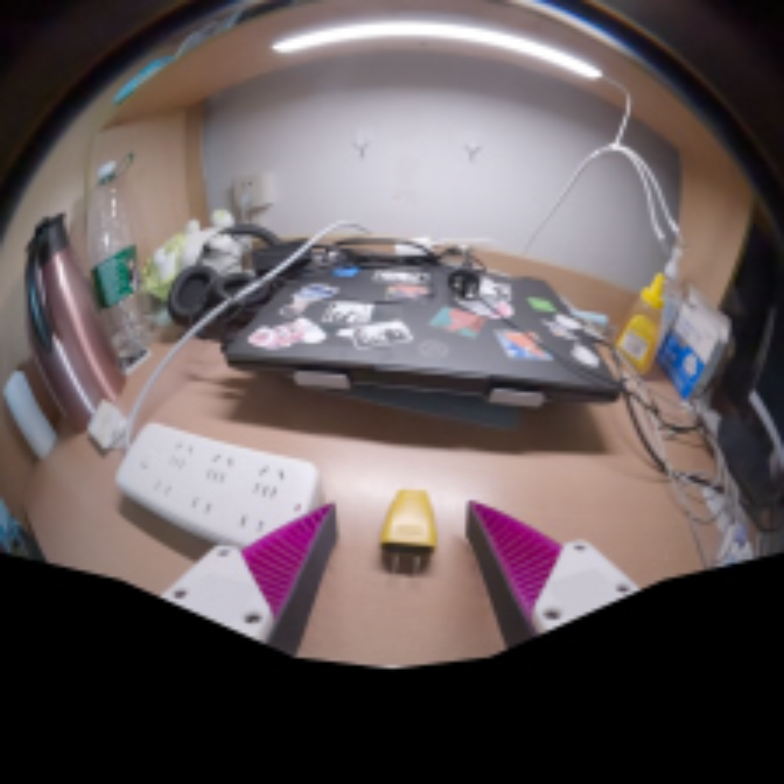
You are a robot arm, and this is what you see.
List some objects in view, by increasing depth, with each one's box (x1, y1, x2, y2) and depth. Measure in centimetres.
yellow plug adapter: [382, 490, 438, 570]; 17.0 cm
white power strip: [116, 424, 322, 546]; 17.1 cm
black laptop with stickers: [224, 266, 620, 406]; 26.1 cm
yellow glue bottle: [616, 273, 665, 374]; 30.7 cm
black headphones: [168, 224, 284, 340]; 36.6 cm
white plush toy: [144, 210, 248, 301]; 37.4 cm

